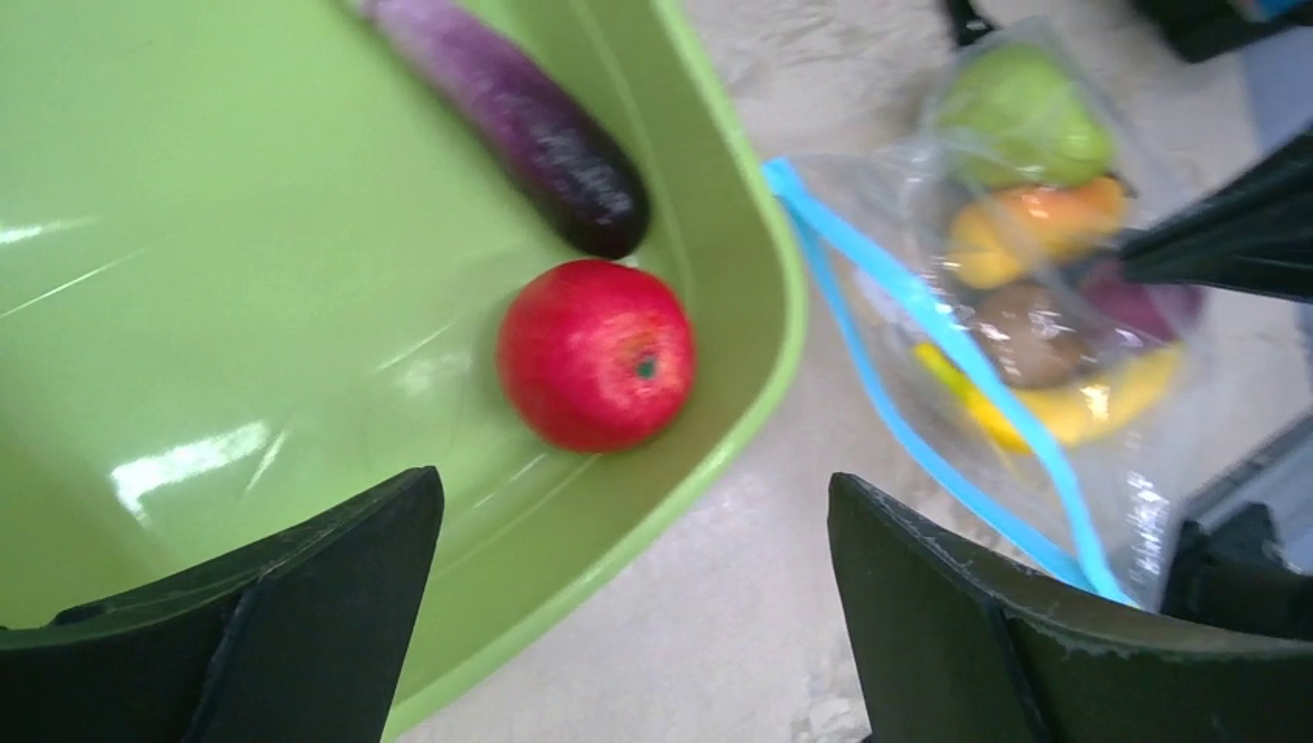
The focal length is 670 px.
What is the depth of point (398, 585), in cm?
12.4
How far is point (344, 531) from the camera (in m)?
0.10
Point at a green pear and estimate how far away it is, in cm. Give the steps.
Location: (1024, 132)
Opposite edges: (983, 53), (1048, 183)
Apparent size = √((1048 - 983)² + (183 - 53)²) = 145 px
Real size ≈ 7.7 cm
Depth = focal length · real size / apparent size = 670 · 7.7 / 145 = 35.6 cm
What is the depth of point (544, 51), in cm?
29.7
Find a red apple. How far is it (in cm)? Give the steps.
Location: (595, 336)
Opposite edges: (497, 356), (694, 356)
Apparent size = 694 - 497 = 197 px
Real size ≈ 7.3 cm
Depth = focal length · real size / apparent size = 670 · 7.3 / 197 = 24.8 cm
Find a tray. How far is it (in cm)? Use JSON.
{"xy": [276, 243], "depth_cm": 25.7}
